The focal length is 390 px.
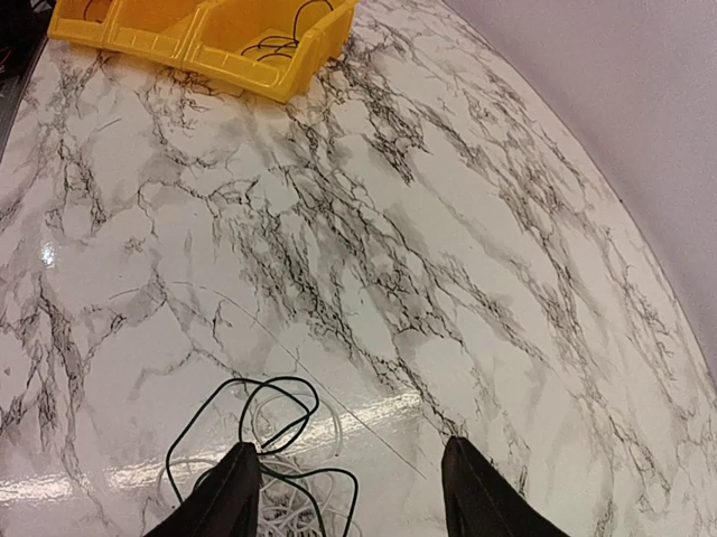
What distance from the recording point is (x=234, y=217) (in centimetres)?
28.5

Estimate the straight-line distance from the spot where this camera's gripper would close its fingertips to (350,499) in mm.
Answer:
142

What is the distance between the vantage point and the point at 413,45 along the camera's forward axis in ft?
1.624

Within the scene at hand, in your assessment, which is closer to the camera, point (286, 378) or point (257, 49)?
point (286, 378)

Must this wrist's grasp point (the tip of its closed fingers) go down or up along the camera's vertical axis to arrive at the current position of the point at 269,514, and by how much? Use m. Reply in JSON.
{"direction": "down", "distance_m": 0.093}

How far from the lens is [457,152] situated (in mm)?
383

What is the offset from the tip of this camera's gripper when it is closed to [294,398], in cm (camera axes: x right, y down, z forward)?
(-3.5, 3.1, 13.6)

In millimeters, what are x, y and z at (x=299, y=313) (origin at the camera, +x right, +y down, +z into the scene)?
(-33, 32, 258)

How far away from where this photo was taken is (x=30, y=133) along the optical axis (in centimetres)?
28.1

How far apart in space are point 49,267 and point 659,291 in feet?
2.016

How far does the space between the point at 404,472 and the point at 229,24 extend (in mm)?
442

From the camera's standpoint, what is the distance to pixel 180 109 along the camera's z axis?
0.332m

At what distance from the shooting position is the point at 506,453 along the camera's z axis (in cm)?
23.7

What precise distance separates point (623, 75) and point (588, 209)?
214mm

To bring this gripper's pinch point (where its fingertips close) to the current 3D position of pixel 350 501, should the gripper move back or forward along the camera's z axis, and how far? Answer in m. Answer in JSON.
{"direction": "forward", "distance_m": 0.110}

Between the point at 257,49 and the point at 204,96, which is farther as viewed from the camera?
the point at 257,49

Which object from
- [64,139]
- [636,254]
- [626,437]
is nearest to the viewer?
[626,437]

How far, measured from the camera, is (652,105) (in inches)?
14.42

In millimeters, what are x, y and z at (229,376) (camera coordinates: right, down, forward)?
(-75, 69, 227)

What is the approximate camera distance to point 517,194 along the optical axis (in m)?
0.374

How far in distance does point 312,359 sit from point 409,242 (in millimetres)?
126

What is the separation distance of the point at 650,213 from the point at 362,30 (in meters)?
0.478

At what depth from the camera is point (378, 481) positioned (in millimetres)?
213

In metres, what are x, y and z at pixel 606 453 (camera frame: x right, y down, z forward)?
(0.218, 0.159, 0.250)

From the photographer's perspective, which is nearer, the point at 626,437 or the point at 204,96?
the point at 626,437

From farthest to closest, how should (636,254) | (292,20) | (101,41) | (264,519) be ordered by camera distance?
(292,20)
(636,254)
(101,41)
(264,519)

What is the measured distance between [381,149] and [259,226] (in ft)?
0.484
